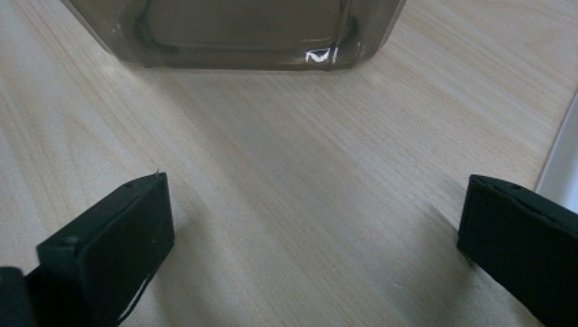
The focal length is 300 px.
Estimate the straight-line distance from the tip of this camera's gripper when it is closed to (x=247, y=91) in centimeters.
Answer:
4.8

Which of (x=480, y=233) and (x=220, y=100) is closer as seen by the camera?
(x=480, y=233)

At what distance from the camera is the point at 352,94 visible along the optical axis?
12.3cm

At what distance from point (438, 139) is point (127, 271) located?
0.110 meters

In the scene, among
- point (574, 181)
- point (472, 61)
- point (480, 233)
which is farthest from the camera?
point (472, 61)

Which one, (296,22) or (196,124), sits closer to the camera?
(196,124)

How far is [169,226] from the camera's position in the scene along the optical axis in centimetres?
8.3

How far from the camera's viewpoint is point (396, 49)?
0.135 meters

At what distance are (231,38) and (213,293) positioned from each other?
0.352 ft

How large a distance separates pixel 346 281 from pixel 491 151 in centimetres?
7.5

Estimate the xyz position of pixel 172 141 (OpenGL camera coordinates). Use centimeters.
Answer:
(-4.4, 0.9, -11.3)

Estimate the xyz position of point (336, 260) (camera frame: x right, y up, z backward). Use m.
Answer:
(0.015, -0.031, -0.094)

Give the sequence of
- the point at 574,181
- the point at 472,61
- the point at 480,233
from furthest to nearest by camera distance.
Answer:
the point at 472,61 → the point at 574,181 → the point at 480,233

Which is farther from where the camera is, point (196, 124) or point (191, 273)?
point (196, 124)

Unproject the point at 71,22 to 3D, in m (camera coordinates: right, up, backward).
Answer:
(-0.104, 0.068, -0.141)

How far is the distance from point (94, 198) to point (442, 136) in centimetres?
13.0

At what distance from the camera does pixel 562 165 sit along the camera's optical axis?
10.8cm

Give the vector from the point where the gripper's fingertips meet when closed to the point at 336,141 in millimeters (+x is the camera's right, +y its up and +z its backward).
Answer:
(9, 17, -1)

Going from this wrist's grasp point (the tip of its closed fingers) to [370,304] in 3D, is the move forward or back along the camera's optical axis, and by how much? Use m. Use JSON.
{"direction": "back", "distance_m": 0.024}

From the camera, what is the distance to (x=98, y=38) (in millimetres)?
134

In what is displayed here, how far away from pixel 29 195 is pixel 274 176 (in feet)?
0.282

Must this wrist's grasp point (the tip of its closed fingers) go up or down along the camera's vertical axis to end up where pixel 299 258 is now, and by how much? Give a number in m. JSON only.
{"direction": "down", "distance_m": 0.022}

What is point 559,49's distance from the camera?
0.135 m

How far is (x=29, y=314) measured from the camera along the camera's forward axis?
0.138 feet

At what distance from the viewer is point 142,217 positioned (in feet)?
0.224

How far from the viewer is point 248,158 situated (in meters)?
0.110

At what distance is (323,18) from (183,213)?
4.33 inches
